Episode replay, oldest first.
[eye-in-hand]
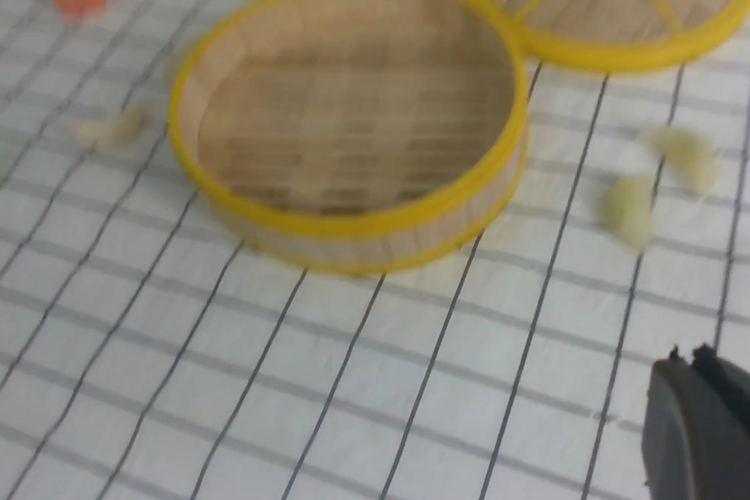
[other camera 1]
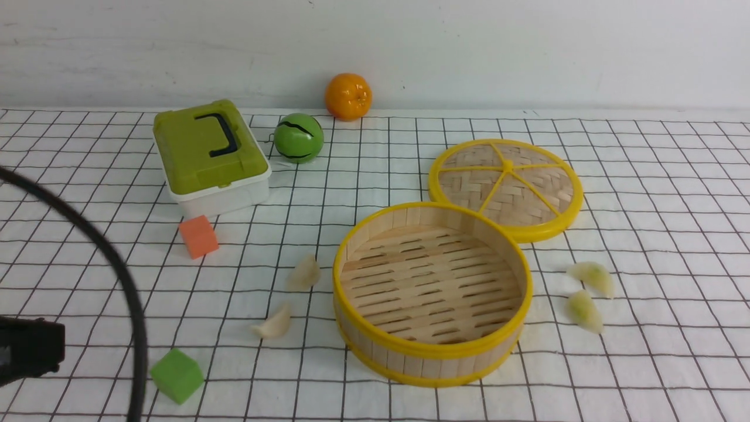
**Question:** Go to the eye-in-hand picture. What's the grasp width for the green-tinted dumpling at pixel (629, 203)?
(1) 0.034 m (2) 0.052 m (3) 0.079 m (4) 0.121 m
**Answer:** 1

